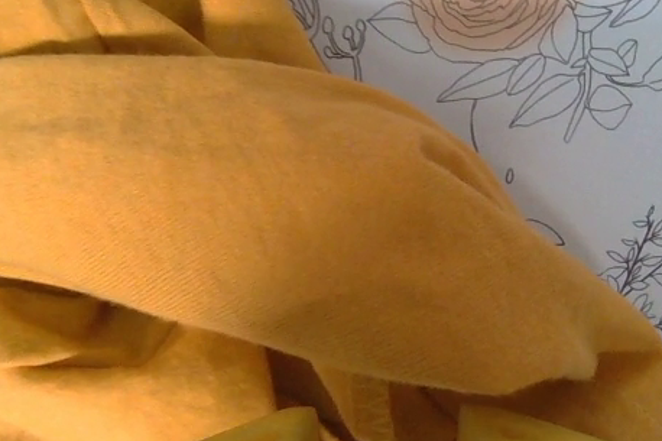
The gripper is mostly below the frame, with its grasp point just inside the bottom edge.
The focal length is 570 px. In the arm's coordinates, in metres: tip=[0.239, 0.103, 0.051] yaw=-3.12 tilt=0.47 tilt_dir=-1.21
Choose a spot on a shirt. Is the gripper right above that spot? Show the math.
Shirt: at (205, 190)
Where the gripper would land: (388, 431)
Offset right in the picture ≈ -0.024 m
Offset up in the picture ≈ 0.040 m
Picture right, in the arm's axes = (cos(yaw), sin(yaw)) = (cos(-3.12), sin(-3.12)) = (-1.000, -0.022)
Picture up, in the arm's axes = (-sin(yaw), cos(yaw)) = (0.022, -1.000)
Move = offset right · picture right + offset up · picture up = -0.024 · (-1.000, -0.022) + 0.040 · (0.022, -1.000) = (0.025, -0.039) m
New position = tip + move = (0.239, 0.103) + (0.025, -0.039) = (0.264, 0.064) m
Length of the move = √(0.025² + (-0.039)²) = 0.046 m
Lined up (within 0.02 m)? 0.046 ≥ 0.02, so no
